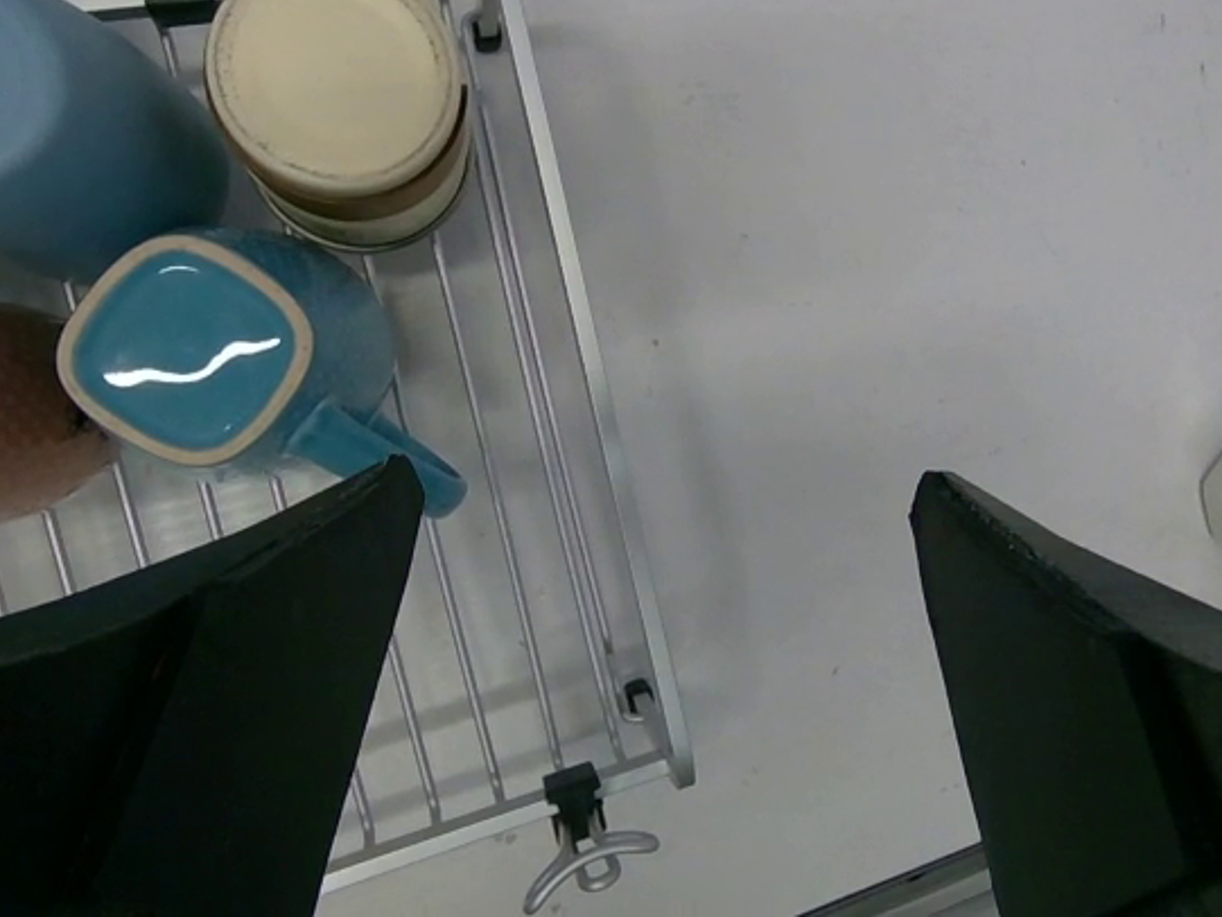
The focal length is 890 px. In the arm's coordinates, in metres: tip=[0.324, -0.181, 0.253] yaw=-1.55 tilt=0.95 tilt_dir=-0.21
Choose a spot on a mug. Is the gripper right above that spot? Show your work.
Mug: pixel (41, 448)
Going straight down, the gripper lands at: (513, 439)
Gap right in the image ~ -0.140 m
Gap up in the image ~ 0.000 m
Image right, in the arm's axes = (cos(yaw), sin(yaw)) = (cos(-1.55), sin(-1.55)) = (0.021, -1.000)
Image up, in the arm's axes = (-sin(yaw), cos(yaw)) = (1.000, 0.021)
Move = gap right * image right + gap up * image up = -0.140 * (0.021, -1.000) + 0.000 * (1.000, 0.021) = (-0.003, 0.140) m
New position = tip + move = (0.324, -0.181) + (-0.003, 0.140) = (0.321, -0.041) m
Distance to move = sqrt((-0.003)**2 + 0.140**2) = 0.140 m
Lined up (within 0.02 m)? 0.140 >= 0.02, so no
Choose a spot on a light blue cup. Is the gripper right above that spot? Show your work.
Light blue cup: pixel (229, 346)
Going straight down, the gripper lands at: (513, 439)
Gap right in the image ~ -0.083 m
Gap up in the image ~ 0.027 m
Image right, in the arm's axes = (cos(yaw), sin(yaw)) = (cos(-1.55), sin(-1.55)) = (0.021, -1.000)
Image up, in the arm's axes = (-sin(yaw), cos(yaw)) = (1.000, 0.021)
Move = gap right * image right + gap up * image up = -0.083 * (0.021, -1.000) + 0.027 * (1.000, 0.021) = (0.025, 0.084) m
New position = tip + move = (0.324, -0.181) + (0.025, 0.084) = (0.349, -0.097) m
Distance to move = sqrt(0.025**2 + 0.084**2) = 0.088 m
Lined up (within 0.02 m)? 0.088 >= 0.02, so no
